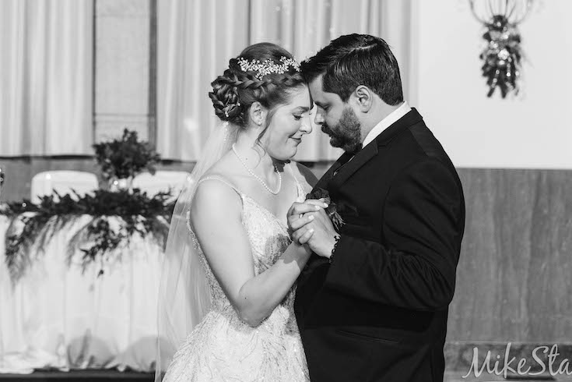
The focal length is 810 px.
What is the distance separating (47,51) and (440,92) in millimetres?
3012

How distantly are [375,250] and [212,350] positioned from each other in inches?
25.2

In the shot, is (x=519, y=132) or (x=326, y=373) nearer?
(x=326, y=373)

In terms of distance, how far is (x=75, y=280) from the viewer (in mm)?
4453

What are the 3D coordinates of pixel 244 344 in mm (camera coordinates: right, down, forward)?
(-111, 413, 2180)

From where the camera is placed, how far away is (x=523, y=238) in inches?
226

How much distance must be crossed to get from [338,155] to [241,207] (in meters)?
3.87

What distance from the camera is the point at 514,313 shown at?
5.73 m

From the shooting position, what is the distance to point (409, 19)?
19.7 feet

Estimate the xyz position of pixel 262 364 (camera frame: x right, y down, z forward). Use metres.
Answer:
(-0.06, 0.46, 2.16)

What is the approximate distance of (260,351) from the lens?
216 cm

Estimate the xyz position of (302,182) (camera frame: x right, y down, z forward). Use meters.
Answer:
(0.05, -0.03, 2.61)

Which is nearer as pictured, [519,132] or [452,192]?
[452,192]

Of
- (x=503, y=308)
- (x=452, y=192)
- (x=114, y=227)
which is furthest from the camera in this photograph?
(x=503, y=308)

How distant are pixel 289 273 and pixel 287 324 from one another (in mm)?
317

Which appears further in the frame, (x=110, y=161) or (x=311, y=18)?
(x=311, y=18)

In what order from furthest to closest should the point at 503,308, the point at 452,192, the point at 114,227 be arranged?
the point at 503,308 → the point at 114,227 → the point at 452,192

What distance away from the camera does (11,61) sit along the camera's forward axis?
6.18 m

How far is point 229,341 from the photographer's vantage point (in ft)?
7.19

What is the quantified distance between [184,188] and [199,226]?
0.63m

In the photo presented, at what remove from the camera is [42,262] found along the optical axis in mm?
4480

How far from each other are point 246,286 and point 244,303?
47 millimetres

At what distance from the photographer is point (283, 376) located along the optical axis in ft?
7.07
